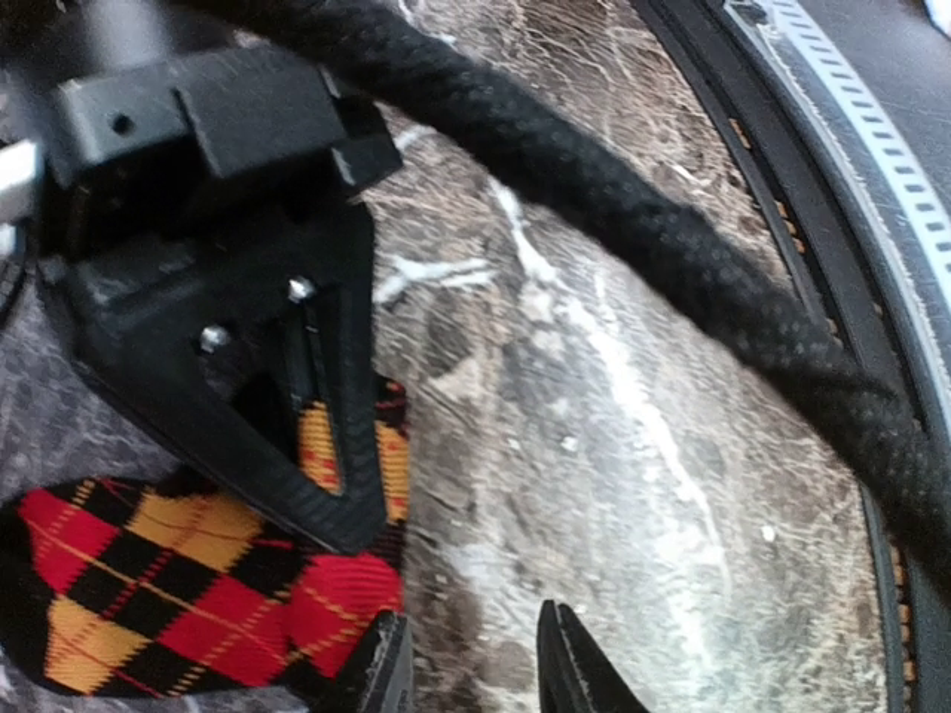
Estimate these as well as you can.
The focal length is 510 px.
Q: What's the lateral misalignment of the argyle sock at (146, 590) relative to the jaws?
[a] 0.100 m right [b] 0.100 m left
A: b
